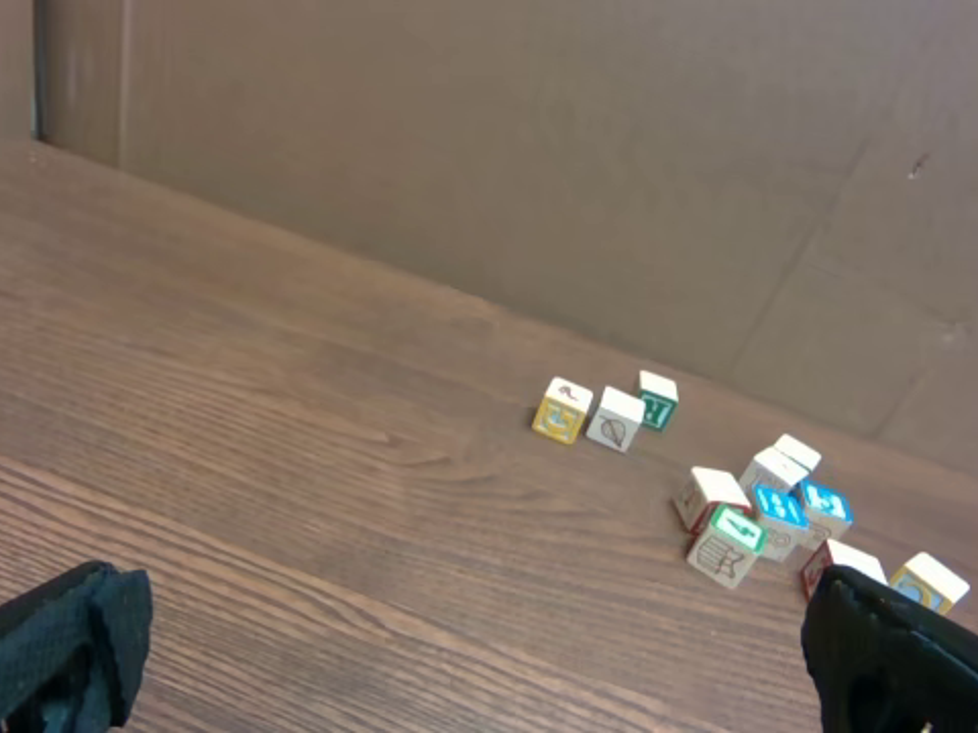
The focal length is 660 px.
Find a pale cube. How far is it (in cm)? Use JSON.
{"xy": [732, 538], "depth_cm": 36.9}
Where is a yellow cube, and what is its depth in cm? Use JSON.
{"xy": [565, 406], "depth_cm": 44.8}
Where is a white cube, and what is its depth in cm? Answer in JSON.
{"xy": [616, 420], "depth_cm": 45.9}
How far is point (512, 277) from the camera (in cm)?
64.1
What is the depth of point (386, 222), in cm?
65.2
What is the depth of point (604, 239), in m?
0.60
